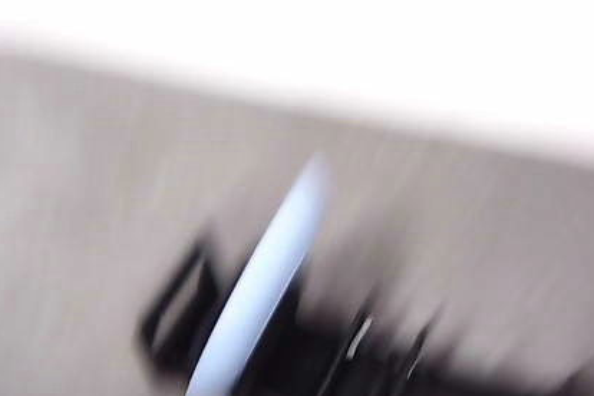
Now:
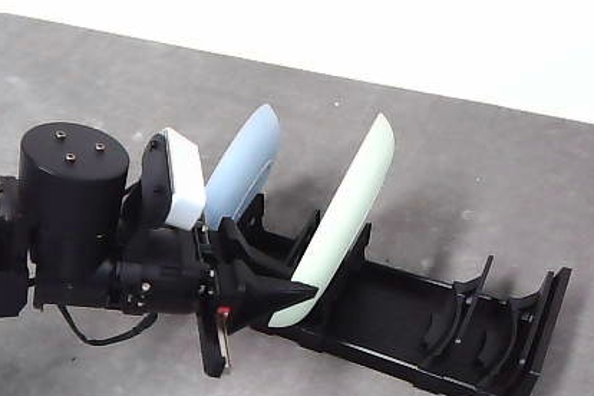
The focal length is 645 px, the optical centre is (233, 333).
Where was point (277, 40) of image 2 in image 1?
[310, 85]
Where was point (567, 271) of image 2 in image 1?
out of view
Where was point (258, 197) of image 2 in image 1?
[294, 289]
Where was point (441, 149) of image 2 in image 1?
[504, 215]
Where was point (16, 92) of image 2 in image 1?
[22, 147]
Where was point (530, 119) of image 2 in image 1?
out of view
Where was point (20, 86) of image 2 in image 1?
[27, 141]
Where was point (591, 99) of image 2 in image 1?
out of view
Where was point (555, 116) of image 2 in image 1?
out of view
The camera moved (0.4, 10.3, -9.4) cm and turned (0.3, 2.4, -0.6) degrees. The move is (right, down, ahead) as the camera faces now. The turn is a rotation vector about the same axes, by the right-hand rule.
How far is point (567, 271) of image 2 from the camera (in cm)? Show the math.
Match in image 1: out of view, so can't triangulate
Estimated depth ≈ 55.4 cm
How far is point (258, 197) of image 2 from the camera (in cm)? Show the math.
Match in image 1: (294, 289)
Lens distortion: small
Without the rotation = (294, 289) rotated by (-0.3, -2.4, 0.6) degrees = (267, 293)
Shift in y = 293 - 197 = 96 px
Pixels from centre = 293 - 333 = -40 px
Depth = (focal length * move down - pixels from centre * move ahead) / shift = (645 * 10.3 - (-40) * (-9.4)) / 96 = (6643.5 - 376) / 96 = 6267.5 / 96 = 65.3 cm
